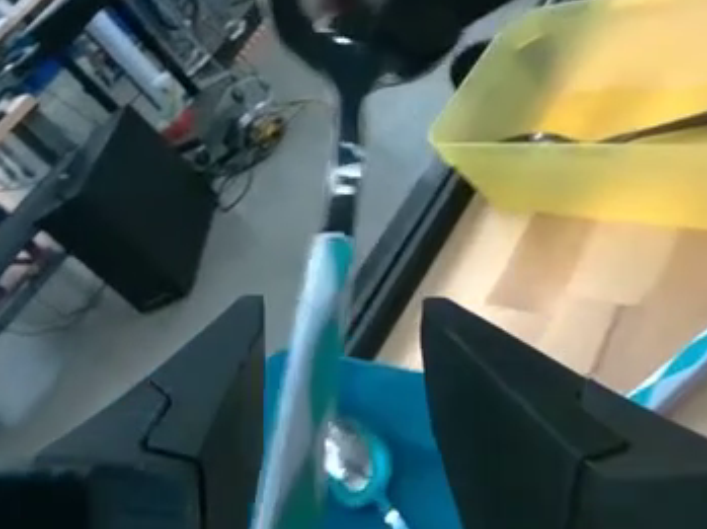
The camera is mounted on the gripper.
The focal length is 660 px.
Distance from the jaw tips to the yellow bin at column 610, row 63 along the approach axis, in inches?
13.1 in
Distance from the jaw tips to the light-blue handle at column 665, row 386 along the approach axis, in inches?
5.2 in
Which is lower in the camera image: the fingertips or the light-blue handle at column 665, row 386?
the light-blue handle at column 665, row 386
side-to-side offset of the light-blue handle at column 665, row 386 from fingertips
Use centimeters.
right: 14.6 cm
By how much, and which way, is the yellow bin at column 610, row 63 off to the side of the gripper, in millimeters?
right: 198 mm
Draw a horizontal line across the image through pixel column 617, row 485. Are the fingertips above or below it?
above
